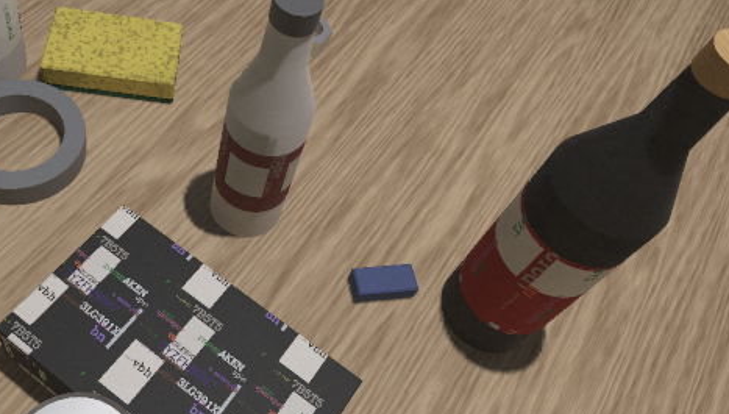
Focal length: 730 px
distance from the spot at x=19, y=92 to the sponge at x=111, y=55 = 0.08 metres
the spot at x=258, y=36 distance from viewpoint = 0.70 metres
sensor-to-box at x=183, y=371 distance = 0.47 metres
closer one (the sponge at x=111, y=55, the spot at x=205, y=394) = the spot at x=205, y=394
less depth (the spot at x=63, y=252 vs the spot at x=147, y=374) = the spot at x=147, y=374
the spot at x=19, y=92 observed depth = 0.57 metres
